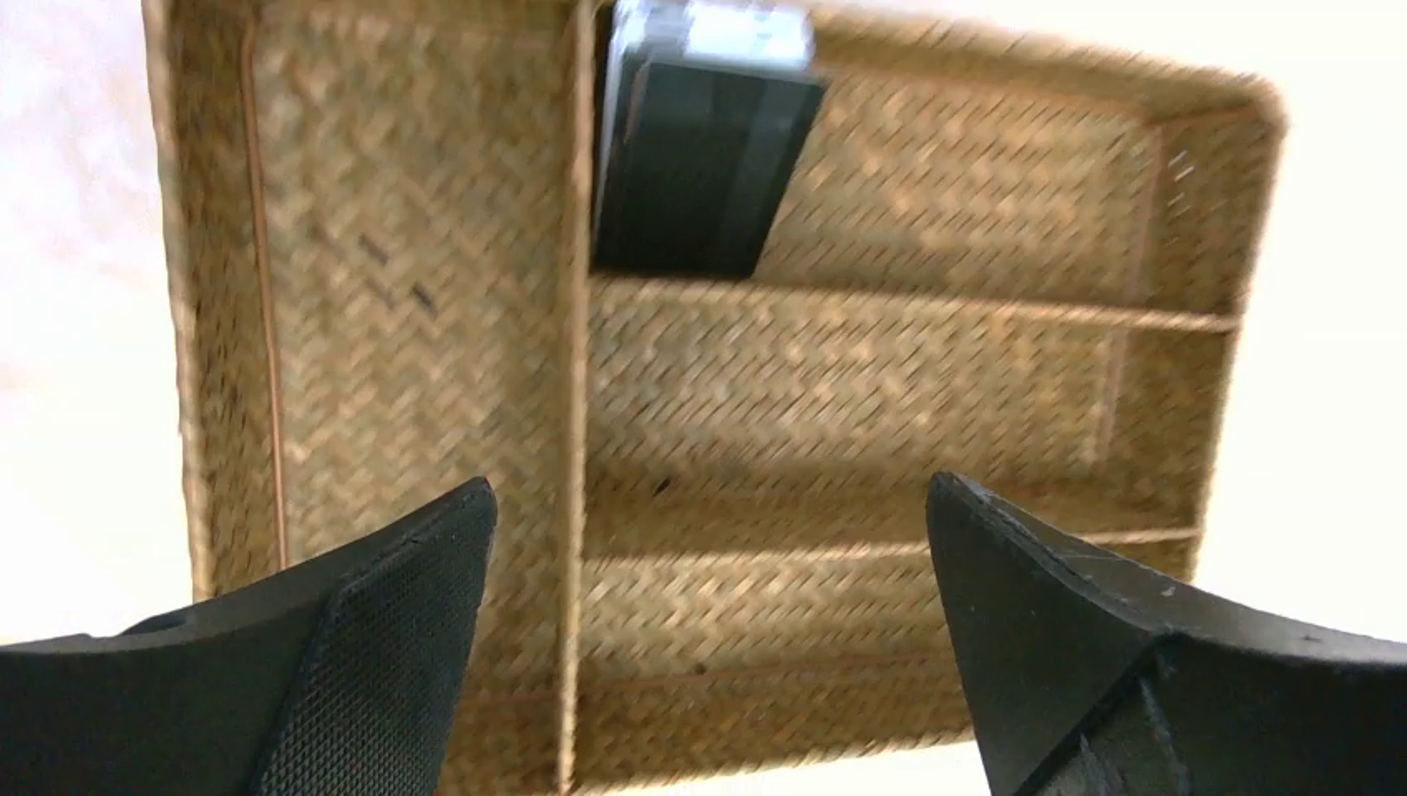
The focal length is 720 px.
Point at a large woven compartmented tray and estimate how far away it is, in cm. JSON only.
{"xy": [979, 131], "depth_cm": 29.1}
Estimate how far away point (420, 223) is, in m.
0.245
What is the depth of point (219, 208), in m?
0.208
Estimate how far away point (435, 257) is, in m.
0.249
